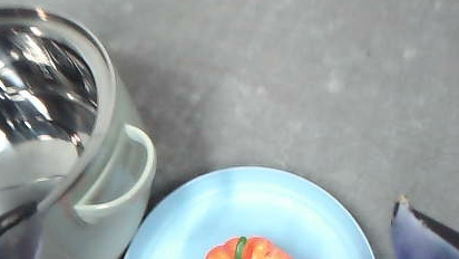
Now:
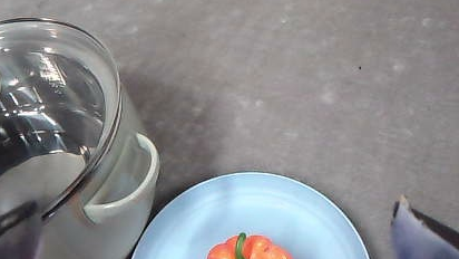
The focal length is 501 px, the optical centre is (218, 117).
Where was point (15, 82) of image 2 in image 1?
[0, 65]
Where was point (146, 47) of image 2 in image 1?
[142, 27]
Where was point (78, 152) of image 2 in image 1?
[69, 140]
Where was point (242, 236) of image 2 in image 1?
[242, 239]
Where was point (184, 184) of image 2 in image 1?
[181, 177]
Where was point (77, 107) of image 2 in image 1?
[68, 92]
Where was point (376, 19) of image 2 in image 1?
[386, 1]
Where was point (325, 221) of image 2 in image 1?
[330, 221]
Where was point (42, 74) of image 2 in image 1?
[30, 57]
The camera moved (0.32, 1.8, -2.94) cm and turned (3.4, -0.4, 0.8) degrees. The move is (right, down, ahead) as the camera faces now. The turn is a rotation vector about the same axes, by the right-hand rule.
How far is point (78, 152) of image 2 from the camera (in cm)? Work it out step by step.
Same point in image 1: (69, 140)
Lens distortion: small
Without the rotation = (69, 140) rotated by (-3.4, 0.4, -0.8) degrees = (73, 172)
Disparity in y = 172 - 152 = 20 px
Pixels from centre = 172 - 117 = 55 px
Depth = (focal length * move down - pixels from centre * move ahead) / disparity = (501 * 1.8 - 55 * (-2.94)) / 20 = (901.8 - (-161.7)) / 20 = 1063.5 / 20 = 53.2 cm
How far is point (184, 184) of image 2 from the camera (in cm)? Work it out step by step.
Same point in image 1: (181, 177)
Lens distortion: small
Without the rotation = (181, 177) rotated by (-3.4, 0.4, -0.8) degrees = (185, 208)
Disparity in y = 208 - 184 = 24 px
Pixels from centre = 208 - 117 = 91 px
Depth = (focal length * move down - pixels from centre * move ahead) / disparity = (501 * 1.8 - 91 * (-2.94)) / 24 = (901.8 - (-267.54)) / 24 = 1169.34 / 24 = 48.7 cm
